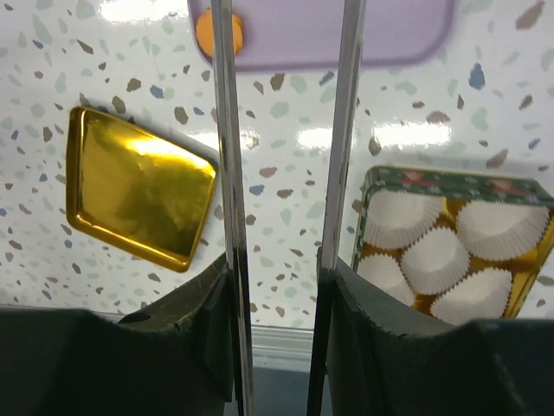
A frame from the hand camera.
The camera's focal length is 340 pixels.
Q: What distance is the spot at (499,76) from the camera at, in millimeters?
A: 290
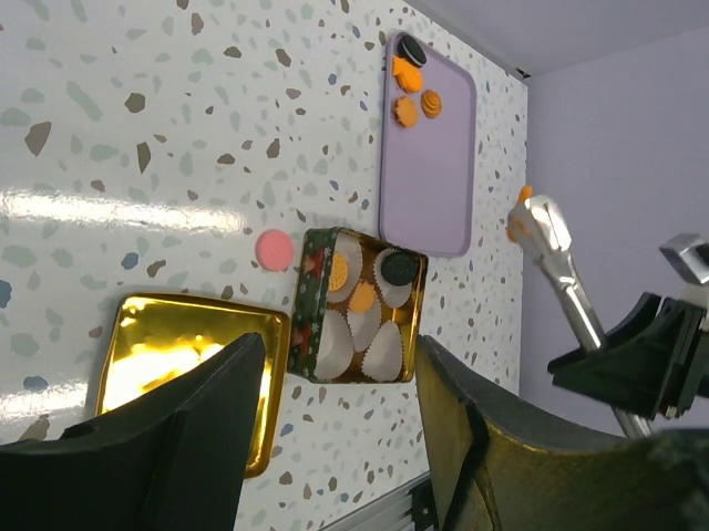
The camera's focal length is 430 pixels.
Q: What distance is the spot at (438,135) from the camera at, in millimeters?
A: 668
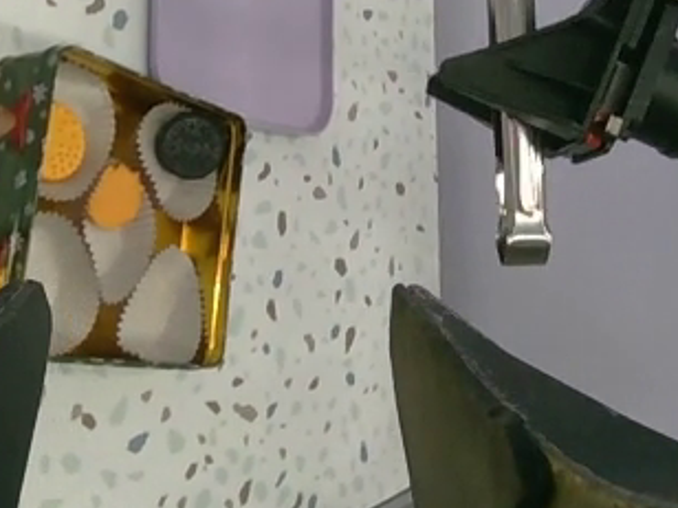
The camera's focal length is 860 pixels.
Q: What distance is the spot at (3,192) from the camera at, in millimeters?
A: 447
